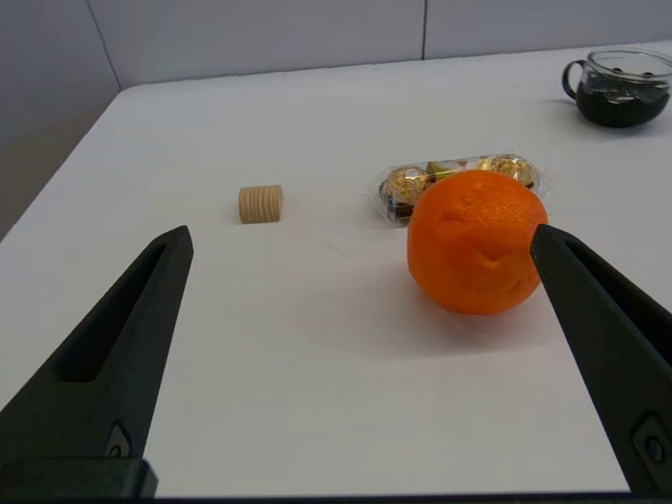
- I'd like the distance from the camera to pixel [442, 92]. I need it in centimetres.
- ~51 centimetres.
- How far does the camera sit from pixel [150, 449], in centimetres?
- ~21 centimetres.
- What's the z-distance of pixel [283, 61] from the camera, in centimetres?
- ~58 centimetres.
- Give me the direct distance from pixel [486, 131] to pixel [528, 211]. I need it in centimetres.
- ~24 centimetres.
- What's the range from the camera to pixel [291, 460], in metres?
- ~0.20 metres.
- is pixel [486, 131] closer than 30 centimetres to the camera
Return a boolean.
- False
